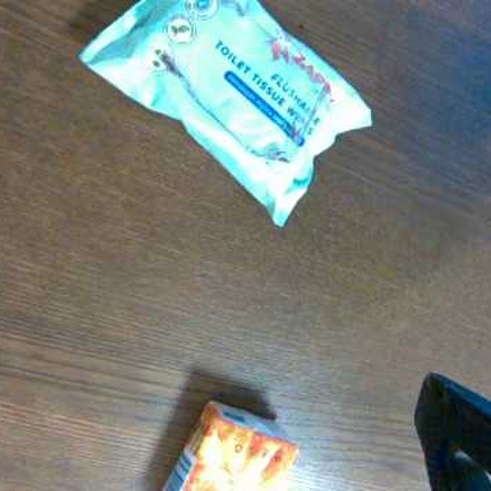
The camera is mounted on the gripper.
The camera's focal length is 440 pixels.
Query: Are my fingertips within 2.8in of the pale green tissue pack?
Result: nope
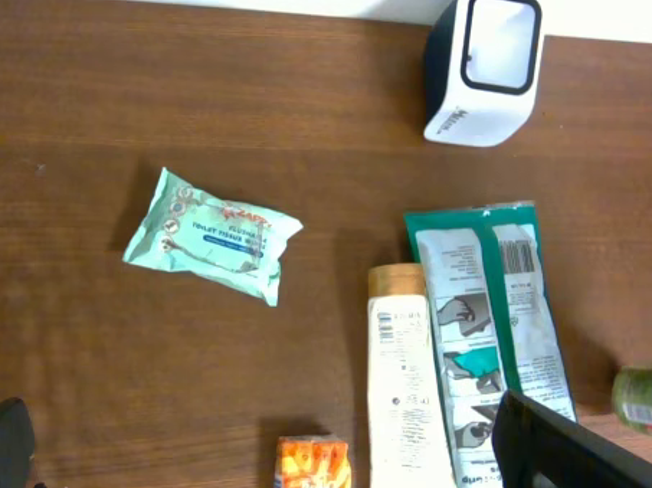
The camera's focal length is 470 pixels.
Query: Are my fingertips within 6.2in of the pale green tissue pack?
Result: nope
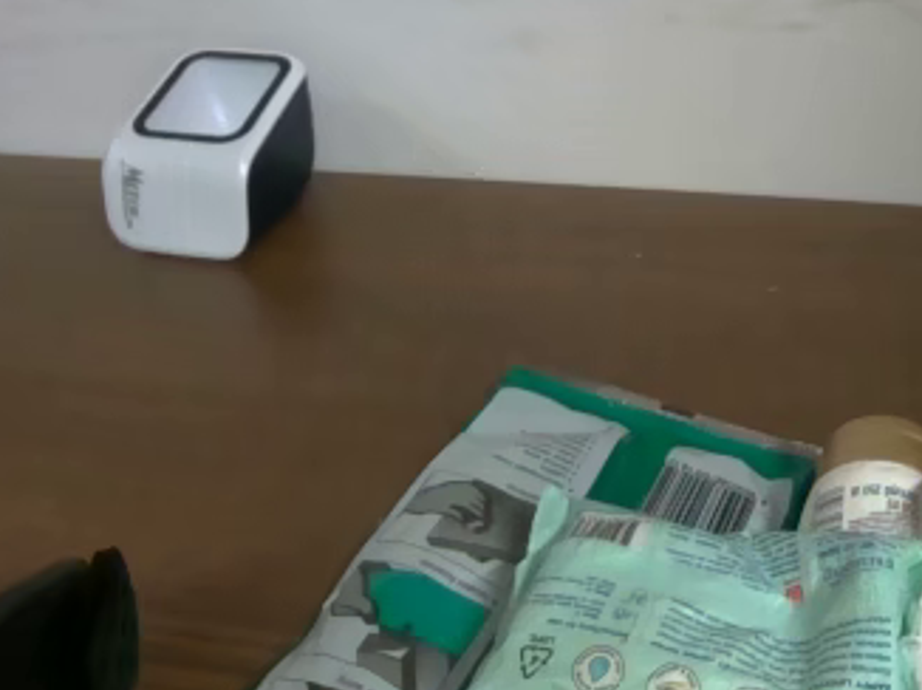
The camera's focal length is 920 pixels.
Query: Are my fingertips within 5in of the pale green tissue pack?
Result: nope
